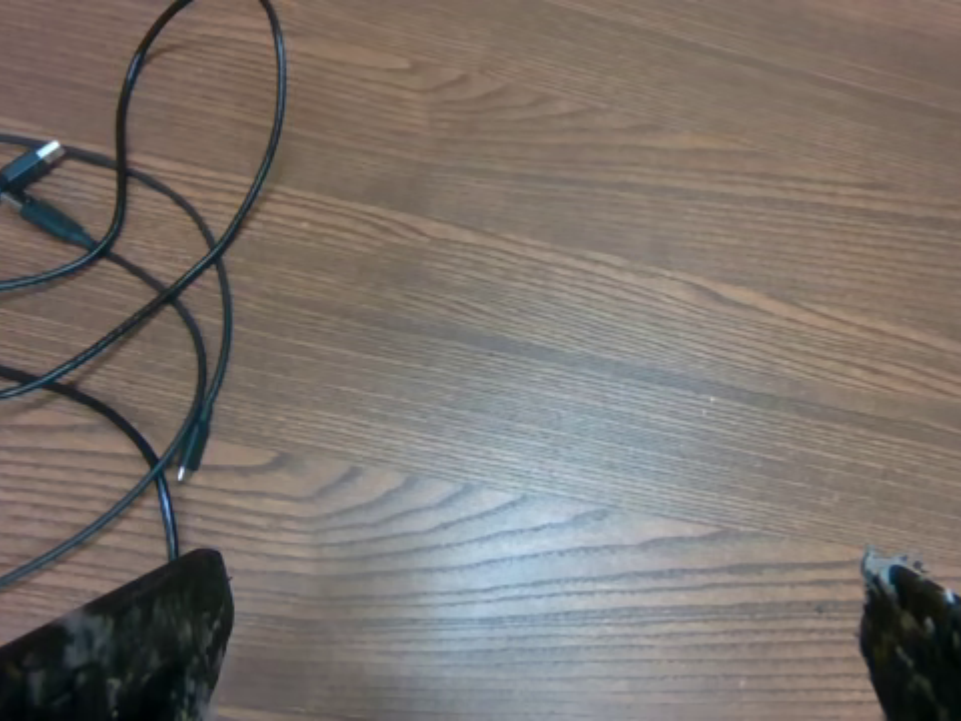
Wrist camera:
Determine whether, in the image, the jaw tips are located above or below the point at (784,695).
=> In the image, the jaw tips are above the point at (784,695).
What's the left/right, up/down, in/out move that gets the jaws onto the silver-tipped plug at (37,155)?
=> 11.4 inches left, 0.7 inches up and 11.9 inches forward to get there.
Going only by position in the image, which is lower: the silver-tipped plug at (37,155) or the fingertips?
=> In the image, the fingertips appear lower than the silver-tipped plug at (37,155).
